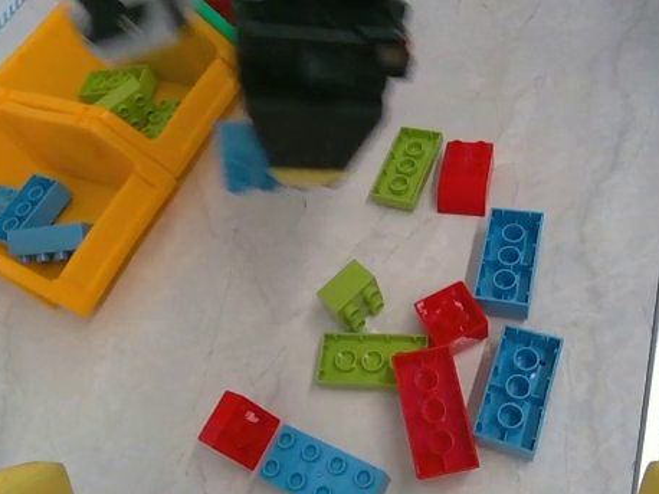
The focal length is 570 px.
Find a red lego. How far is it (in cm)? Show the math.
Position in the image: (442, 448)
Opposite edges: (421, 350), (448, 473)
Size in pixels = √((448 - 421)² + (473 - 350)²) = 126 px
Real size ≈ 6.3 cm
Depth = focal length × real size / size in pixels = 570 × 6.3 / 126 = 28.5 cm
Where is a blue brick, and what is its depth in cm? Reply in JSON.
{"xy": [315, 471], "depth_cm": 29.6}
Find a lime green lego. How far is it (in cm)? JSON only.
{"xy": [402, 179], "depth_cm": 39.3}
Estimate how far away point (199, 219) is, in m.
0.429
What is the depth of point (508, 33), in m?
0.455
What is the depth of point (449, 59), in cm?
45.4
